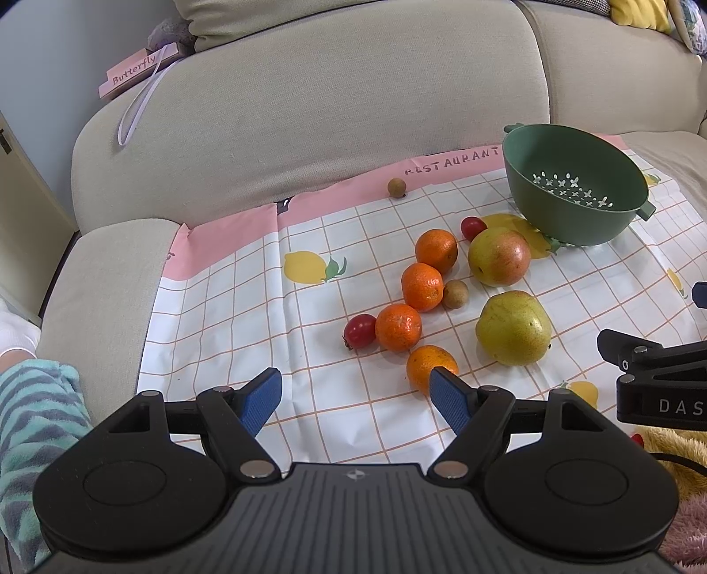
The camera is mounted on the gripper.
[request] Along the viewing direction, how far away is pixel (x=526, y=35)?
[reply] Pixel (x=526, y=35) sits about 0.410 metres away.
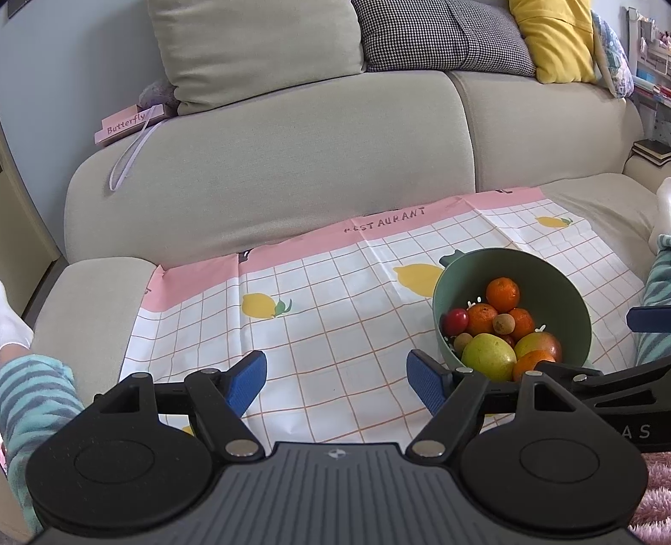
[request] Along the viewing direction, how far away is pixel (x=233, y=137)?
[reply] Pixel (x=233, y=137) sits about 0.558 metres away.
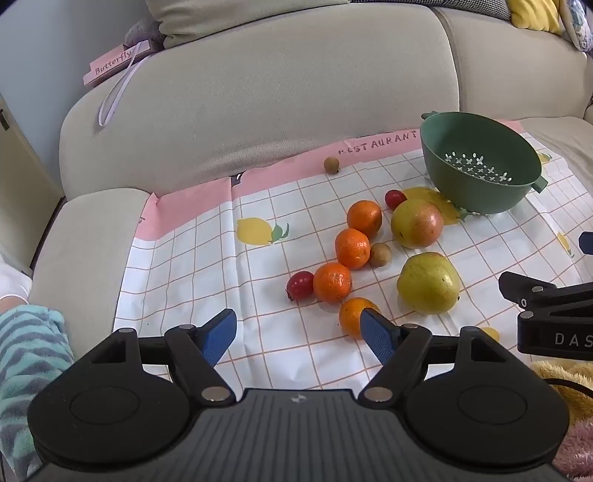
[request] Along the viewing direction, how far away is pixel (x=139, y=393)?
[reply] Pixel (x=139, y=393) sits about 0.056 metres away.
